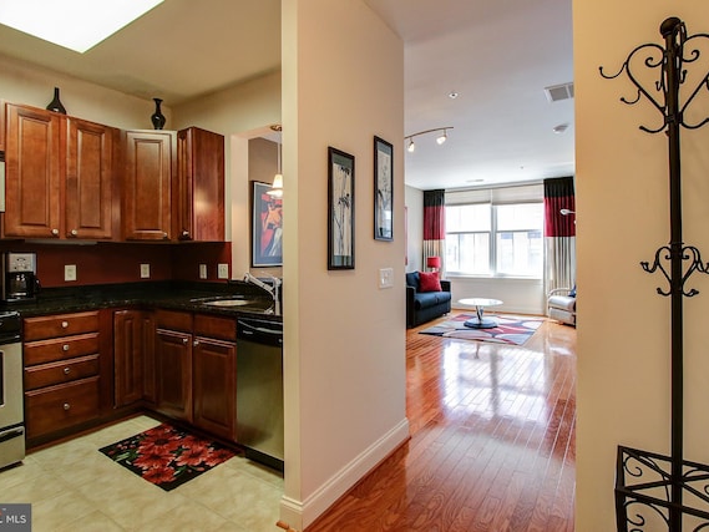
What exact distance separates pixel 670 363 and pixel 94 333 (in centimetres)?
314

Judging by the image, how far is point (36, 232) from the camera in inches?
98.5

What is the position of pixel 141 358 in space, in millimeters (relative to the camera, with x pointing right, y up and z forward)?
(-1620, -700, 2855)

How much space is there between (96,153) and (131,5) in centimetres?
119

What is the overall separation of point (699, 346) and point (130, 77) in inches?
146

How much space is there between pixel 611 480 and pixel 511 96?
3213 millimetres

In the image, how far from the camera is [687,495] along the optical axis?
1213 millimetres

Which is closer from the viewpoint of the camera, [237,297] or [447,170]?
[237,297]

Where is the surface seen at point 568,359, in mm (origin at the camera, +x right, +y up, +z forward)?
(2520, -1101, 4579)

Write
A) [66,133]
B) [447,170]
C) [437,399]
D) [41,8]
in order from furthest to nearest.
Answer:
[447,170] > [437,399] > [66,133] > [41,8]

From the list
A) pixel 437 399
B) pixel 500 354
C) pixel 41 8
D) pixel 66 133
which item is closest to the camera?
pixel 41 8

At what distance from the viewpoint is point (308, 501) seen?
5.81ft

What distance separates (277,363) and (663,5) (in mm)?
2094

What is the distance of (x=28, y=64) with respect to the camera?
8.82 feet

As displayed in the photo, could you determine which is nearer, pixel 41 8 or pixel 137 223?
pixel 41 8

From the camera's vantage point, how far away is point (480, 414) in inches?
119

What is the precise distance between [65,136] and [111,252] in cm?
98

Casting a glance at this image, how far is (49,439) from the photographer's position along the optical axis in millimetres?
2468

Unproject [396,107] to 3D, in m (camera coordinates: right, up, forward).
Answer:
(0.28, 1.04, 2.52)

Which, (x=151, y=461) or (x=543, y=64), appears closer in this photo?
(x=151, y=461)

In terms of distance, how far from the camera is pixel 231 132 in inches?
124

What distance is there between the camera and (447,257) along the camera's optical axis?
875cm

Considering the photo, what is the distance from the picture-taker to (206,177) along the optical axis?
10.0 feet
